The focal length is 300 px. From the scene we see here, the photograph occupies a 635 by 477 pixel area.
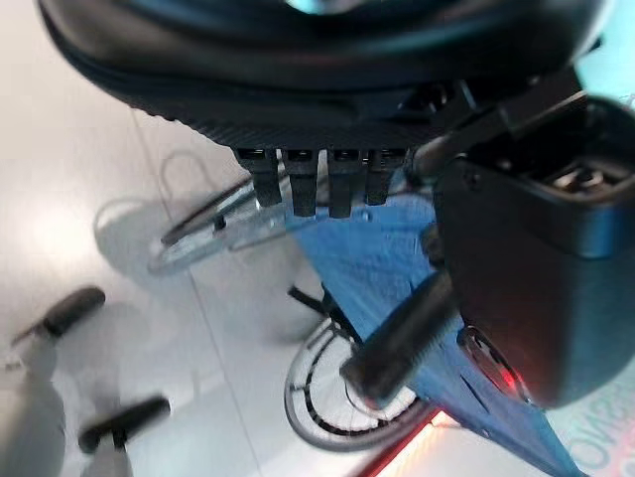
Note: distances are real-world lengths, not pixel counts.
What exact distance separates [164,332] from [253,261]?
272 millimetres

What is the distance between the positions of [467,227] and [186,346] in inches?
32.68

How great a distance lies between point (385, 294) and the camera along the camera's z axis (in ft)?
1.133

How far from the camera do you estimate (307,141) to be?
0.252 ft

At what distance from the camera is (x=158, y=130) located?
2.211ft

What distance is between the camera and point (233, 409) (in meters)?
0.830

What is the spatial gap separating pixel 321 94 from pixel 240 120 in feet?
0.062

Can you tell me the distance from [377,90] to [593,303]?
4.9cm

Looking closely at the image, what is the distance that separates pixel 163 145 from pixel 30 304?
41.9 centimetres

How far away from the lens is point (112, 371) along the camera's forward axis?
0.667 meters

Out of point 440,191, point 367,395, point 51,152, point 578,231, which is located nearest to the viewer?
point 578,231

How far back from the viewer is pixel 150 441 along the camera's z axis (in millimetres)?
724

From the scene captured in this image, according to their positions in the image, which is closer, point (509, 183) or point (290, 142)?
point (509, 183)

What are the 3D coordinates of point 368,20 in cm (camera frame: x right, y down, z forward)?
(0.5, -3.2, 4.2)

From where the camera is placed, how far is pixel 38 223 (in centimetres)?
58.0

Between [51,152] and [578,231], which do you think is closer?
[578,231]

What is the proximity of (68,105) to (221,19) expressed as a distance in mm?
788

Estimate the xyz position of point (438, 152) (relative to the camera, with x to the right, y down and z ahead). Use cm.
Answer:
(3.8, -3.4, 10.4)

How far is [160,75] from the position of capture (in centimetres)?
4.8

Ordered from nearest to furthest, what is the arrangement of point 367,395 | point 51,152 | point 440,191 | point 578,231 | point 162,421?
point 578,231
point 440,191
point 367,395
point 51,152
point 162,421

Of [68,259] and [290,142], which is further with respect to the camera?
[68,259]

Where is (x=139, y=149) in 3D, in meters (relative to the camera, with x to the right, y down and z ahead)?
(-0.422, -0.221, 0.659)

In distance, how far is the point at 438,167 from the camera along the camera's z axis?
0.094 meters
